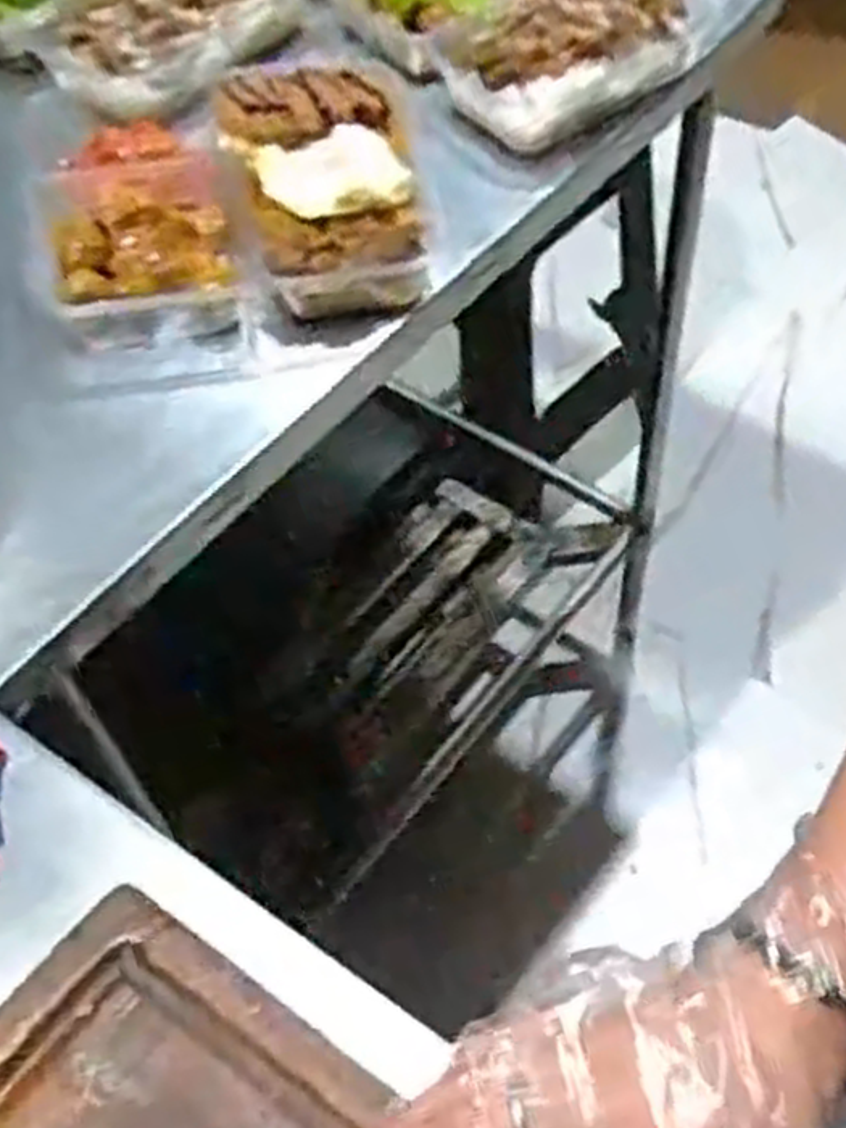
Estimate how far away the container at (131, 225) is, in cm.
66.1
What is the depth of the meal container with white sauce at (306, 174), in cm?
66.8
